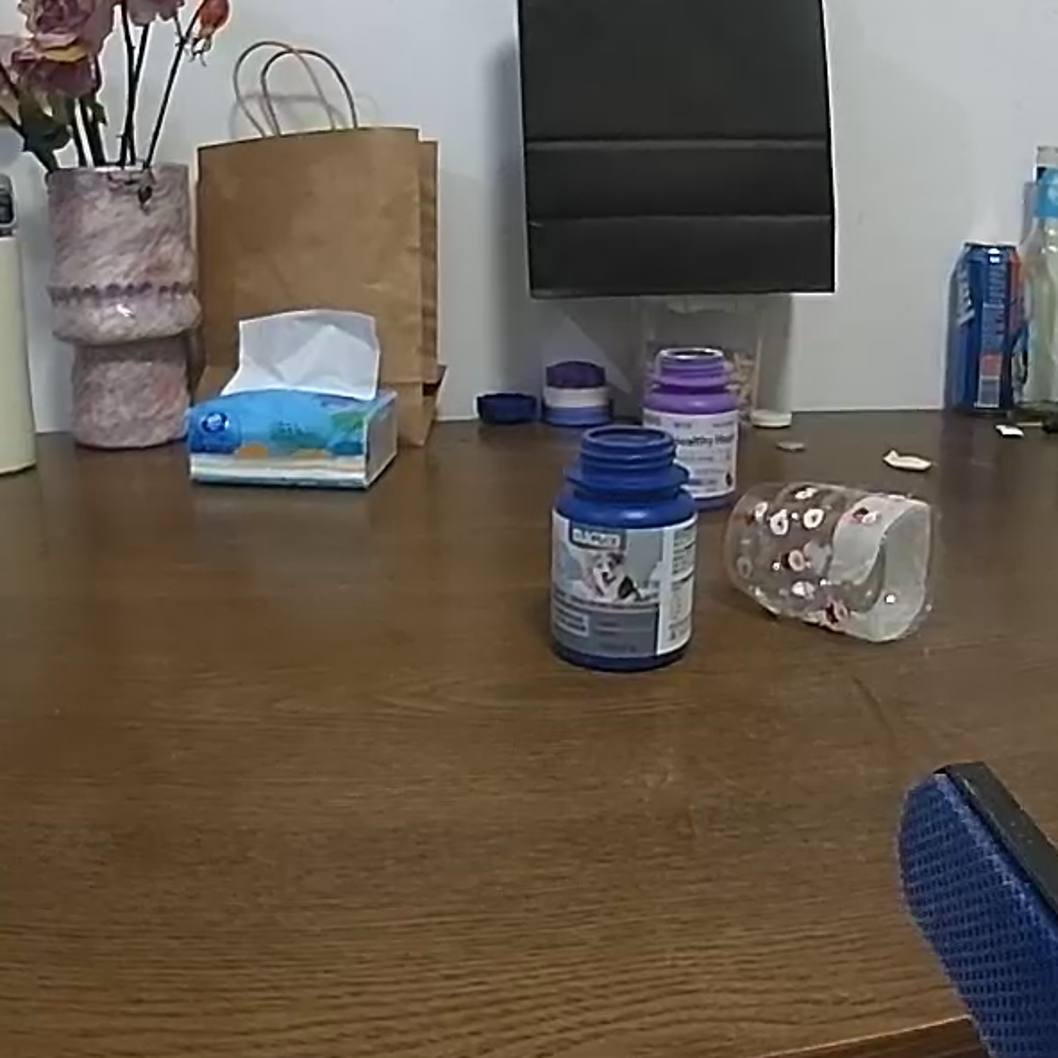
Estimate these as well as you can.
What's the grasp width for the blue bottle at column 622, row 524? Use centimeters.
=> About 6.1 cm.
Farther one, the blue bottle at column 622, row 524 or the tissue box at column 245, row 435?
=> The tissue box.
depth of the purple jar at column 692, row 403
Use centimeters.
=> About 68.9 cm.
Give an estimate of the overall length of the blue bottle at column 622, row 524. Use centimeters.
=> About 10.4 cm.
